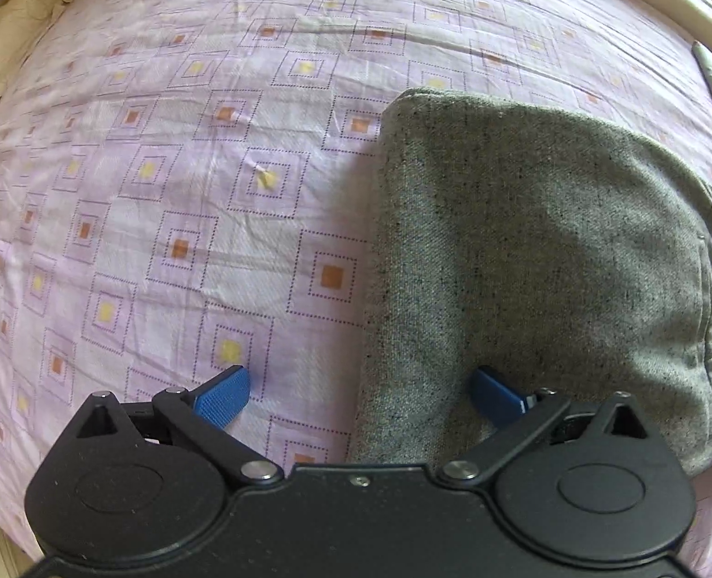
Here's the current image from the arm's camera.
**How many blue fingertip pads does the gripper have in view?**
Two pads

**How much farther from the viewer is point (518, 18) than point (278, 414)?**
0.040 m

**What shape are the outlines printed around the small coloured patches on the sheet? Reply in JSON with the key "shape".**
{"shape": "square"}

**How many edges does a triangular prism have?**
Nine edges

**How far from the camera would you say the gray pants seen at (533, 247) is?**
0.117 m

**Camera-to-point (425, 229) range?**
0.122 m

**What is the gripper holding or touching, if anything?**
One of its fingertips is pressed against the grey fabric, but nothing appears to be clamped between the fingers.

